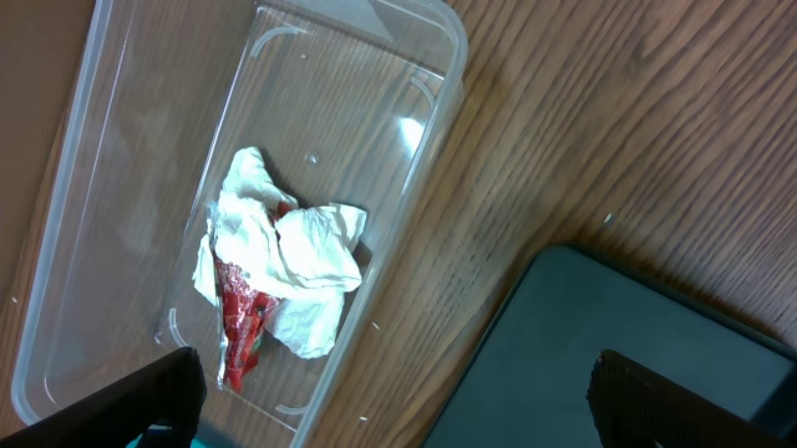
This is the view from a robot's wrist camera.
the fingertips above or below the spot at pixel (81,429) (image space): Above
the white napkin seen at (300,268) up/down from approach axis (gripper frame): 6 cm down
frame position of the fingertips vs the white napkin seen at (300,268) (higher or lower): Lower
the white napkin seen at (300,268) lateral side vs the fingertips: Left
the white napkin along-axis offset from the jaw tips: 15 cm
